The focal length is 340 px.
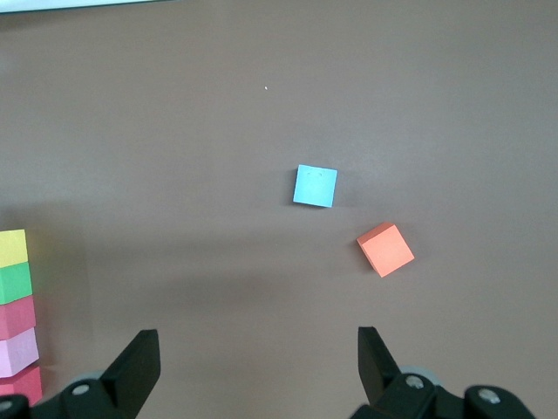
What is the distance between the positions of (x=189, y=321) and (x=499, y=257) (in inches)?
21.92

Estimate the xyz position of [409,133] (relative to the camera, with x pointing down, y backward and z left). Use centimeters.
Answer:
(-13.3, -57.6, -21.9)

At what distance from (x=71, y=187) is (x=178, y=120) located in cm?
23.0

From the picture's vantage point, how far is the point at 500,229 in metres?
0.576

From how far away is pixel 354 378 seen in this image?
601 millimetres

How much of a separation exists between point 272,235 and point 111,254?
296 mm

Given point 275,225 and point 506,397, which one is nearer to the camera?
point 506,397

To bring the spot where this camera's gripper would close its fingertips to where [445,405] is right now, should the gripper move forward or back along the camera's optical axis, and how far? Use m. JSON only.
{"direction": "back", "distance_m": 0.064}

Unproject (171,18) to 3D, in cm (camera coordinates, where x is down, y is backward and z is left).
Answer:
(-33.6, -58.6, 19.2)

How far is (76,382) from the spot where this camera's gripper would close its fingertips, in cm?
8.0

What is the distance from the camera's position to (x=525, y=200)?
1.875 feet

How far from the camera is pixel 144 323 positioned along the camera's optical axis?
2.016 feet

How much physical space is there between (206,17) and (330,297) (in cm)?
53.6

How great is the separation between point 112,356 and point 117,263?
6.93 inches

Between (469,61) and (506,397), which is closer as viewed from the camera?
(506,397)

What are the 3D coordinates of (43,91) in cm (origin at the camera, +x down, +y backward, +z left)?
(-21.6, -60.3, 43.0)

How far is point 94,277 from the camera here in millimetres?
613

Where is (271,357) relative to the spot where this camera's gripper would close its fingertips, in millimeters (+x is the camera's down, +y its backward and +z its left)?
(204, -442, 6)

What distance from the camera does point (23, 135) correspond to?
608mm

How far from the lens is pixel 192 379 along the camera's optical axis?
24.20 inches

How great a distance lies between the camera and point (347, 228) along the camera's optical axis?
589mm

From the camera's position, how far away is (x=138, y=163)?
0.600m

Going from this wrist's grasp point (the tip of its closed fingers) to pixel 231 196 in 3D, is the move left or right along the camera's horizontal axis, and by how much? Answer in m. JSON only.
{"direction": "left", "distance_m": 0.077}

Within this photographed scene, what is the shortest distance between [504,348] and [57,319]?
2.654 ft
